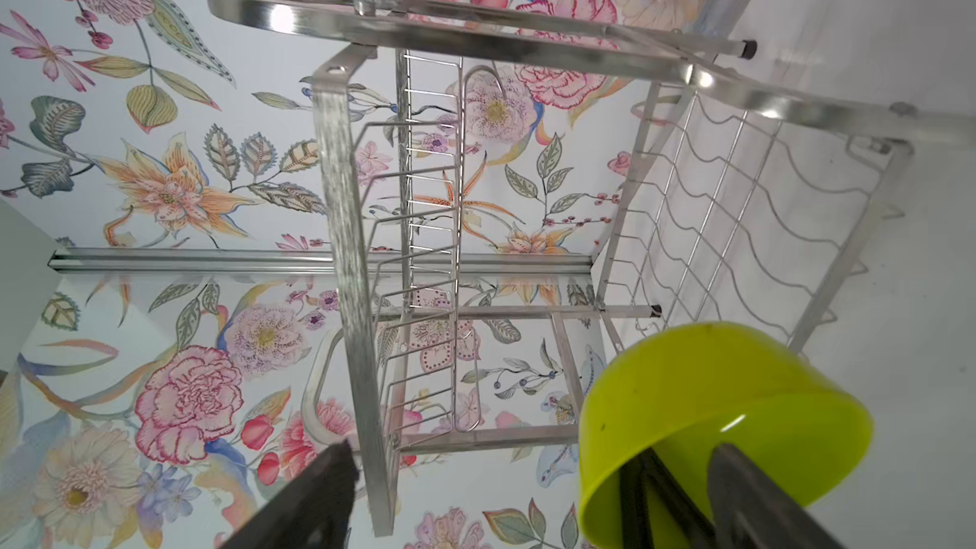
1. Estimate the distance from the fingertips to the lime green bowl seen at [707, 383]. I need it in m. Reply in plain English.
I'd put it at 0.073 metres.
